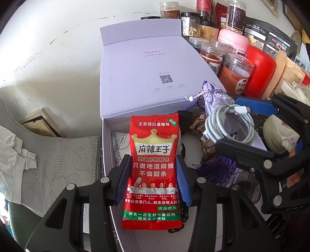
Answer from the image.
Q: What's the range from the camera to the red snack packet at (x=154, y=171)? Tell me briefly.
A: Estimated at 11.1 centimeters.
Q: Let me check the distance from the spot at (x=127, y=197) to the red snack packet at (x=154, y=171). Tell me briefly.
A: Roughly 3.8 centimeters in a straight line.
Q: Find the distance between the spot at (x=204, y=126) and the open lilac box at (x=108, y=139). Tell me briefly.
A: Looks like 14.1 centimeters.
Q: Quick one: depth of the spot at (x=82, y=47)? Answer in a sentence.
A: It's about 29.3 centimeters away.
